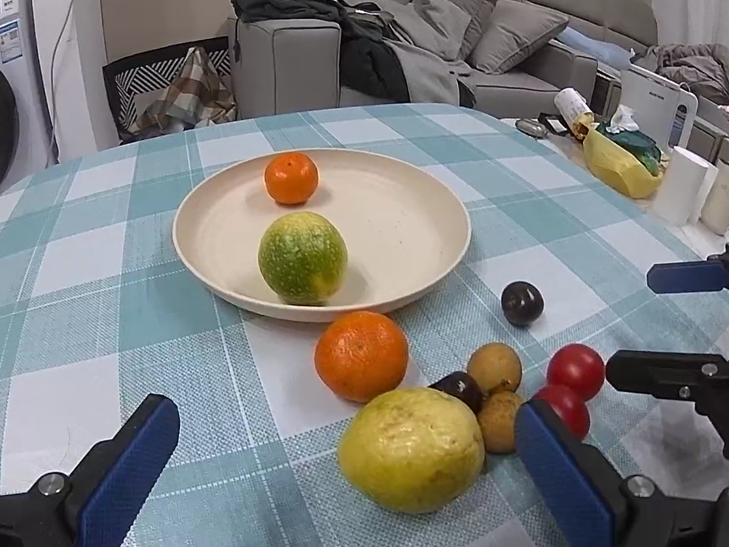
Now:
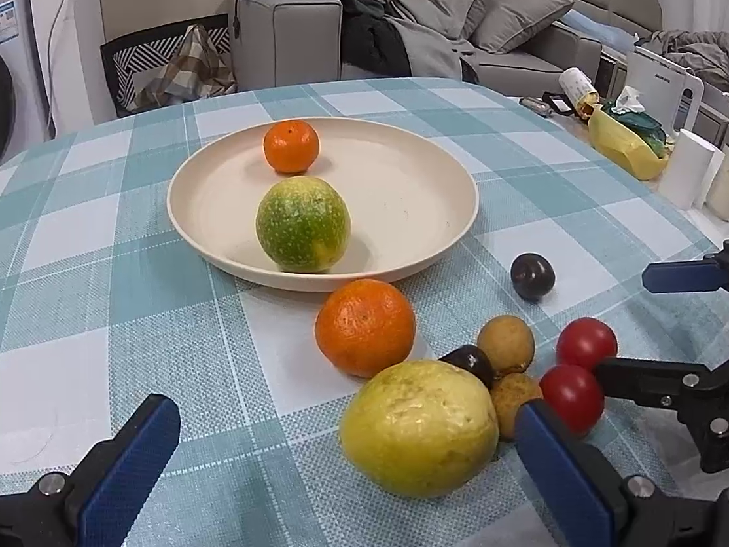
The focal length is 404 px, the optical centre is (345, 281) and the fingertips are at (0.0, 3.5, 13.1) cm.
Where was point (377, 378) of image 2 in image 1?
[372, 403]
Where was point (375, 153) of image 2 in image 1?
[372, 184]
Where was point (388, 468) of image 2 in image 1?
[381, 486]
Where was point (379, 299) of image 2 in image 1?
[374, 330]
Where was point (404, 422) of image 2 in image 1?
[395, 444]
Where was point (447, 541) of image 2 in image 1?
out of view
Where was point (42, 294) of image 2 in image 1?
[53, 320]
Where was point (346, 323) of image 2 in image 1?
[343, 352]
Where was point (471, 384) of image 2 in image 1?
[458, 409]
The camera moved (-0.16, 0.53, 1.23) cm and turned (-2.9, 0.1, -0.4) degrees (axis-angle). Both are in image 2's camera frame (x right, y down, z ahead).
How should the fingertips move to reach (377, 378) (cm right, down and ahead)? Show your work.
Match in image 1: (372, 403)
Lens distortion: small
With the camera's turn undone = (372, 403) rotated by (2.9, -0.1, 0.4) degrees = (370, 381)
Disparity in x = 370 − 377 = -7 px, too small to triangulate
Depth ≈ 12.9 cm
Right of the camera = (x − centre x) × depth / focal length = (377 − 345) × 12.9 / 404 = 1.0 cm
Down from the camera = (y − centre y) × depth / focal length = (378 − 281) × 12.9 / 404 = 3.1 cm
Offset = (right, down, depth) − fingertips = (1.0, 3.1, 12.9) − (0.0, 3.5, 13.1) = (1.0, -0.4, -0.2) cm
Is that point where the fingertips would close? yes
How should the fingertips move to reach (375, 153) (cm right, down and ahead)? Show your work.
Match in image 1: (372, 184)
Lens distortion: small
With the camera's turn undone = (372, 184) rotated by (2.9, -0.1, 0.4) degrees = (372, 162)
Disparity in y = 162 − 153 = 9 px, too small to triangulate
Depth ≈ 31.3 cm
Right of the camera ≈ 2.4 cm
Down from the camera ≈ -10.3 cm
Offset = (right, down, depth) − fingertips = (2.4, -10.3, 31.3) − (0.0, 3.5, 13.1) = (2.4, -13.8, 18.2) cm
Is that point where the fingertips would close? no
